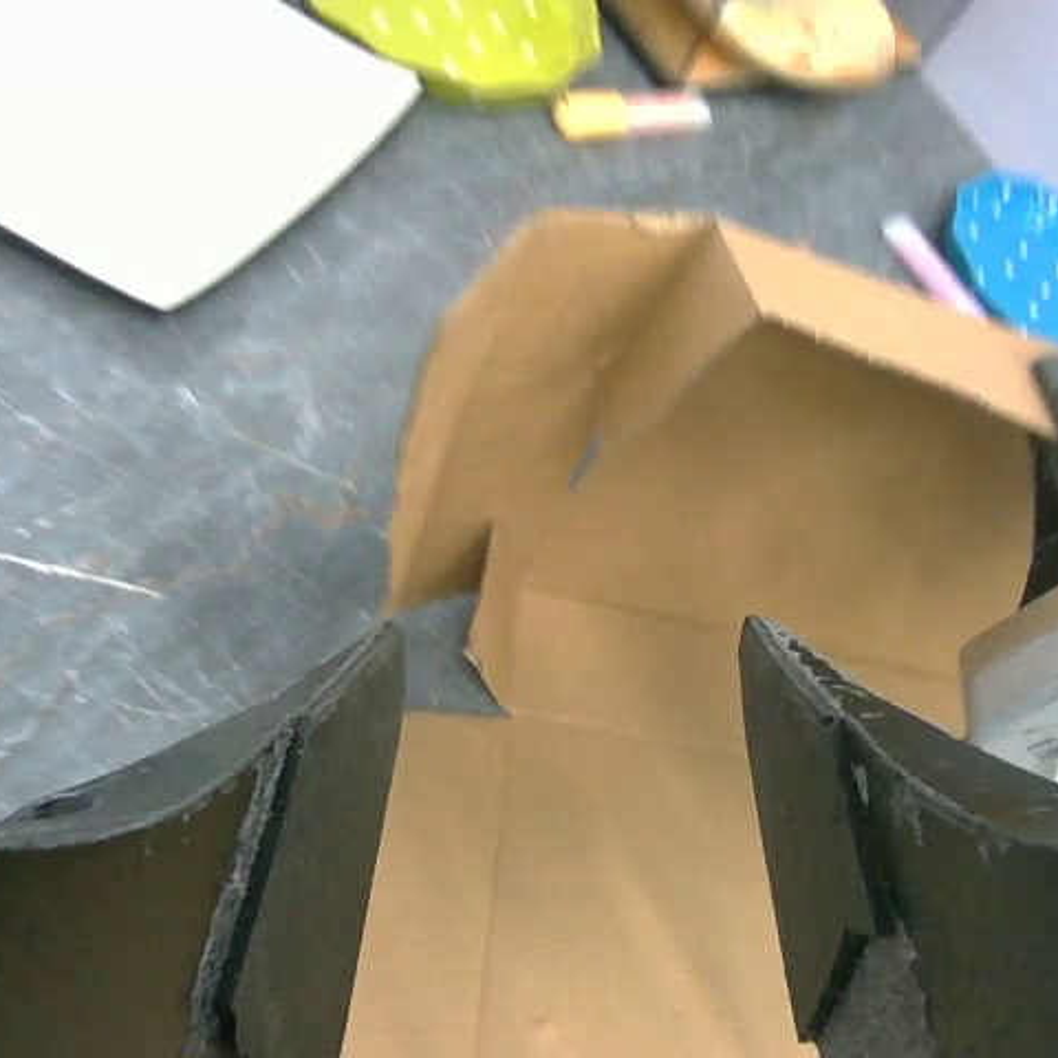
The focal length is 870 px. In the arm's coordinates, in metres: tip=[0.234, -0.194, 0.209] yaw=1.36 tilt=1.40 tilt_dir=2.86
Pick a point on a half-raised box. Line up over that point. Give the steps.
Half-raised box: pixel (746, 508)
Going straight down, the gripper lands at: (388, 837)
Gap right in the image ≈ 0.121 m
Gap up in the image ≈ 0.123 m
Image right, in the arm's axes = (cos(yaw), sin(yaw)) = (cos(1.36), sin(1.36)) = (0.209, 0.978)
Image up, in the arm's axes = (-sin(yaw), cos(yaw)) = (-0.978, 0.209)
Move = gap right × image right + gap up × image up = 0.121 × (0.209, 0.978) + 0.123 × (-0.978, 0.209) = (-0.095, 0.144) m
New position = tip + move = (0.234, -0.194) + (-0.095, 0.144) = (0.139, -0.050) m
Distance to move = √((-0.095)² + 0.144²) = 0.173 m
Lined up before moving (within 0.02 m)? 0.173 ≥ 0.02, so no
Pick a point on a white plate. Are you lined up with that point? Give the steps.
White plate: pixel (109, 133)
Going straight down, the gripper lands at: (388, 837)
Gap right in the image ≈ -0.159 m
Gap up in the image ≈ 0.290 m
Image right, in the arm's axes = (cos(yaw), sin(yaw)) = (cos(1.36), sin(1.36)) = (0.209, 0.978)
Image up, in the arm's axes = (-sin(yaw), cos(yaw)) = (-0.978, 0.209)
Move = gap right × image right + gap up × image up = -0.159 × (0.209, 0.978) + 0.290 × (-0.978, 0.209) = (-0.317, -0.095) m
New position = tip + move = (0.234, -0.194) + (-0.317, -0.095) = (-0.083, -0.289) m
Distance to move = √((-0.317)² + (-0.095)²) = 0.331 m
Lined up (within 0.02 m)? 0.331 ≥ 0.02, so no
